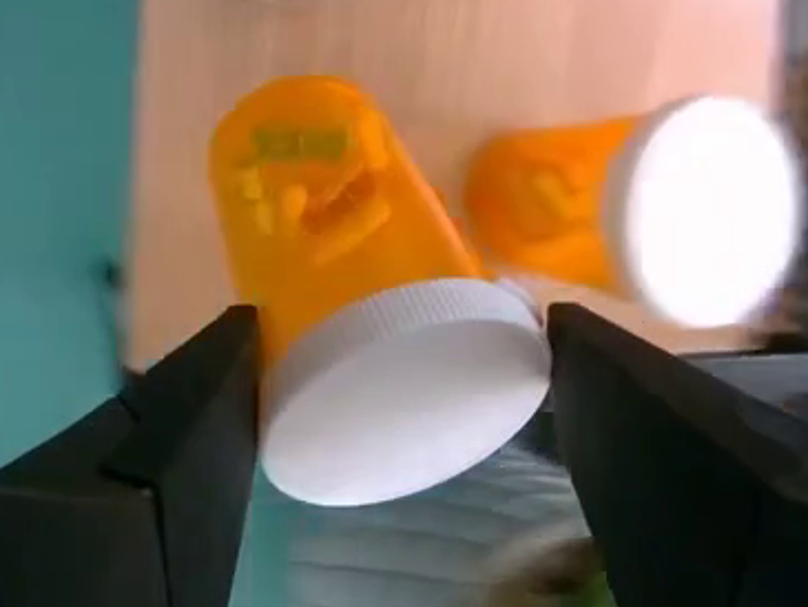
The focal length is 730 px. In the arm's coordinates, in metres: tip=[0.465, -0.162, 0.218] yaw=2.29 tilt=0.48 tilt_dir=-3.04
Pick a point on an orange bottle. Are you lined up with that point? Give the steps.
Orange bottle: pixel (406, 382)
Spot straight below the gripper: (424, 348)
Error right in the image ≈ -0.008 m
Error up in the image ≈ -0.003 m
Image right, in the arm's axes = (cos(yaw), sin(yaw)) = (cos(2.29), sin(2.29)) = (-0.659, 0.752)
Image up, in the arm's axes = (-sin(yaw), cos(yaw)) = (-0.752, -0.659)
Move = error right × image right + error up × image up = -0.008 × (-0.659, 0.752) + (-0.003) × (-0.752, -0.659) = (0.008, -0.004) m
Goal = tip + move = (0.465, -0.162) + (0.008, -0.004) = (0.473, -0.166) m
Length of the move = √(0.008² + (-0.004)²) = 0.009 m
Lined up (within 0.02 m)? 0.009 < 0.02, so yes
